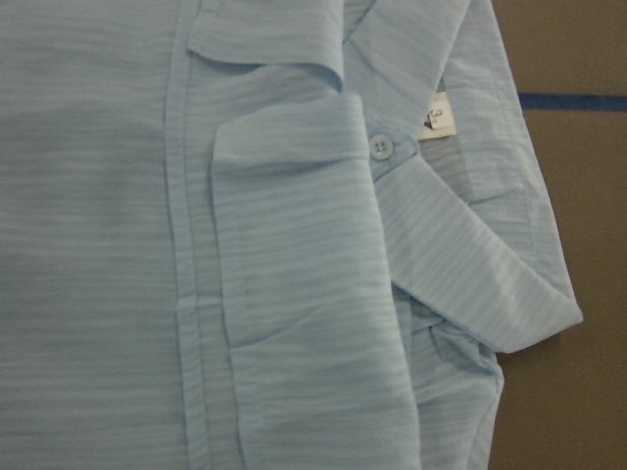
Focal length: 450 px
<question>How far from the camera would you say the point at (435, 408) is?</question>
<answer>roughly 7.5 inches</answer>
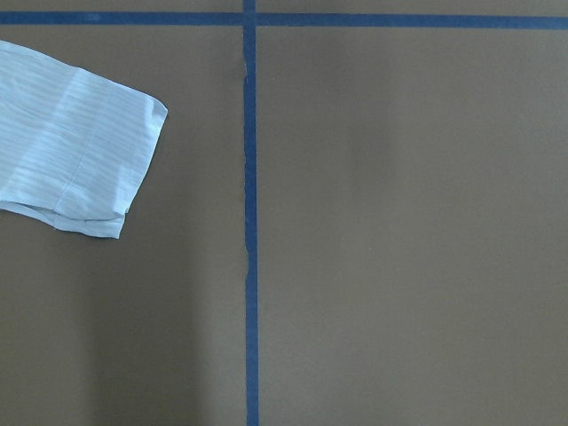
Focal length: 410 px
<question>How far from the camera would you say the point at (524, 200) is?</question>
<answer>roughly 13.3 inches</answer>
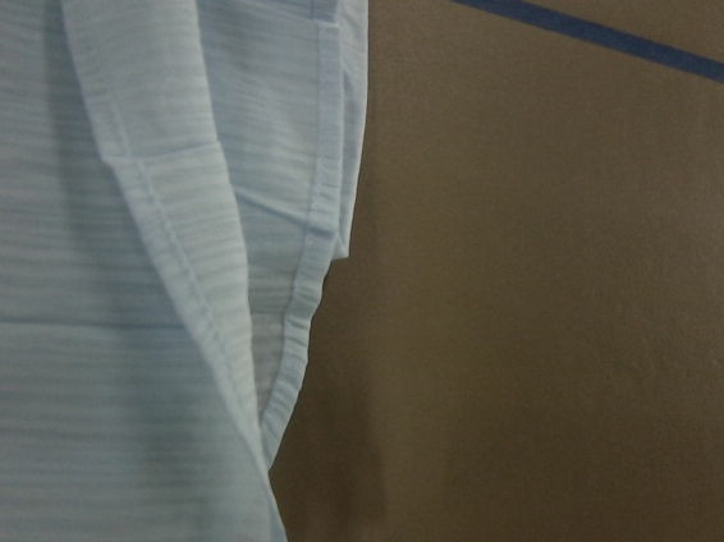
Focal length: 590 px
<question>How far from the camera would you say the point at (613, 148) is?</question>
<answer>roughly 9.6 inches</answer>
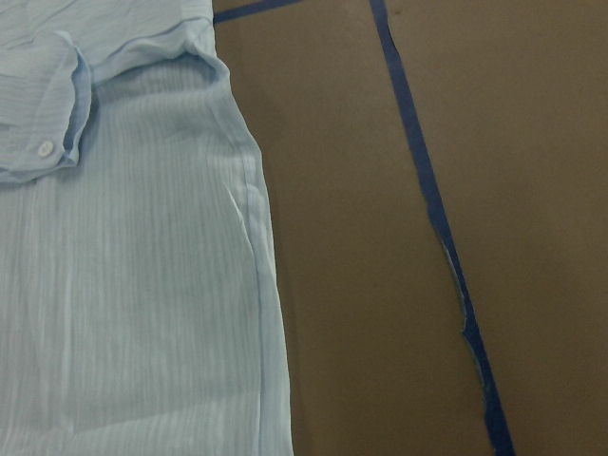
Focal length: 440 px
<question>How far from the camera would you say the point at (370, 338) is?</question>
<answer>roughly 9.3 inches</answer>
